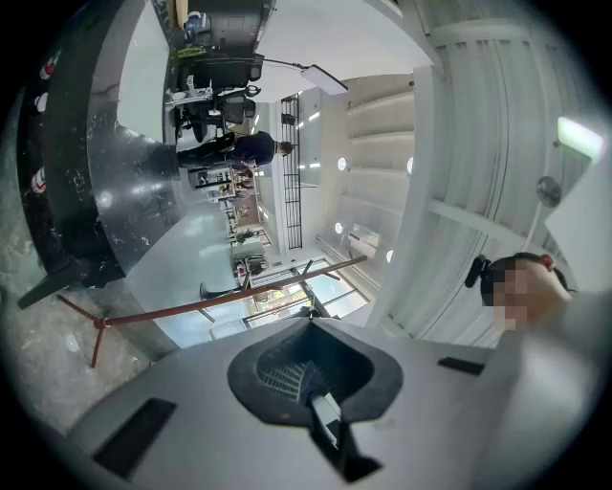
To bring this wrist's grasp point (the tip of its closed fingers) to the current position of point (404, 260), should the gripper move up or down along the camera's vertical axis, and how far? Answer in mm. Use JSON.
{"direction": "down", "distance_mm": 127}

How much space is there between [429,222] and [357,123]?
624.2cm

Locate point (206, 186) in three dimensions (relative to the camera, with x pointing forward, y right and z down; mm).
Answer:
(2356, -2011, -1171)

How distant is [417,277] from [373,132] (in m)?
5.819

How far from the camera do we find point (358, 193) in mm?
5905

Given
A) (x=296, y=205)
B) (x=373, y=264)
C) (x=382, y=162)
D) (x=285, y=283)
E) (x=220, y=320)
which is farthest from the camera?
(x=296, y=205)

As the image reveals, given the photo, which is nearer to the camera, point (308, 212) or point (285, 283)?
point (285, 283)

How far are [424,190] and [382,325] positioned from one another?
2097 millimetres

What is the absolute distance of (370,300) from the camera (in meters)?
4.683

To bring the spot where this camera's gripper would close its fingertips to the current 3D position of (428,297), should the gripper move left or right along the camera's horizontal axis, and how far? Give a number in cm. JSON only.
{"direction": "right", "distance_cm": 156.9}

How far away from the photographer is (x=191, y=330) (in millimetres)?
1170

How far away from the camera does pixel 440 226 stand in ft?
4.213

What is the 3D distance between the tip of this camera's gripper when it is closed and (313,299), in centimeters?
494.1

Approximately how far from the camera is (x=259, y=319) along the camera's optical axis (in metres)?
4.040

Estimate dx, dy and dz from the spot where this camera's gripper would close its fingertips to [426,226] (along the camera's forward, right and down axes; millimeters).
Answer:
(1213, 1277, -268)

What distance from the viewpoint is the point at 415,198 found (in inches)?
49.90

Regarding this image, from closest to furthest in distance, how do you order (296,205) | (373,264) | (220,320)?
(220,320) → (373,264) → (296,205)

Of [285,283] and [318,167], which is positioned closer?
[285,283]

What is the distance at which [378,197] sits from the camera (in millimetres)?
5130

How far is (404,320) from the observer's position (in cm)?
189.4

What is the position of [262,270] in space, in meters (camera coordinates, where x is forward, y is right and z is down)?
(5.879, -1.958, 1.036)

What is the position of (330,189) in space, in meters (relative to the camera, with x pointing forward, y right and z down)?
(6.524, 1.017, -2.697)

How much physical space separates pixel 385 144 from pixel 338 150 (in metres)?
2.134

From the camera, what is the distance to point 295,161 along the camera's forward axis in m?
5.769

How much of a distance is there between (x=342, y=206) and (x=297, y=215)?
2229 mm

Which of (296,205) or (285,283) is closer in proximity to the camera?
(285,283)

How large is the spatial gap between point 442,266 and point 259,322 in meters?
4.667
